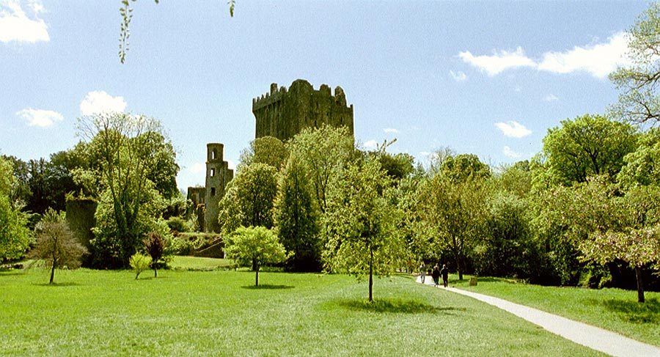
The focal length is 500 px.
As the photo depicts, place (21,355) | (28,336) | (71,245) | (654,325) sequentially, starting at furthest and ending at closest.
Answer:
(71,245), (654,325), (28,336), (21,355)

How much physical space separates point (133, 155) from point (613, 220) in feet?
143

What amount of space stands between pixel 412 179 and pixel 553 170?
2763 centimetres

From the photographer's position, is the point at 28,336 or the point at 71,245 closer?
the point at 28,336

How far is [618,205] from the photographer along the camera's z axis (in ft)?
70.9

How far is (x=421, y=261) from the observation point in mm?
43875

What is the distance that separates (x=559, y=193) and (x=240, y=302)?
15769 mm

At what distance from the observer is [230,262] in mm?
50969

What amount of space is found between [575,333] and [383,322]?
5719 millimetres

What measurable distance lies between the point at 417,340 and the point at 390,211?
962 cm

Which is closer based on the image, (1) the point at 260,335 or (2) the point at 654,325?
(1) the point at 260,335

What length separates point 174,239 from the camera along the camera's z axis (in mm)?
47031

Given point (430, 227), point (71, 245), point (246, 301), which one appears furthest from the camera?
point (430, 227)

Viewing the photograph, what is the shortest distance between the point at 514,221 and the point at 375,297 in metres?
22.6

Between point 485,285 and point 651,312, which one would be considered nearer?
point 651,312

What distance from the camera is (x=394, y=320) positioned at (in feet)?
53.2

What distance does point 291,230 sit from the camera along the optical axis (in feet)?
154

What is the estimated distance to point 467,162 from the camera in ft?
231

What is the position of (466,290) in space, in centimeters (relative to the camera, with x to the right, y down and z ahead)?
(802, 662, 2930)

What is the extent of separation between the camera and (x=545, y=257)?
38938 millimetres

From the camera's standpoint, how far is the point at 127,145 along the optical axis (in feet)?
164

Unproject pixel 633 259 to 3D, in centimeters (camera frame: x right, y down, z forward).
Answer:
(1102, 293, 1806)

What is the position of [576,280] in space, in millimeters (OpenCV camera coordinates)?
(17873, 7405, 36094)
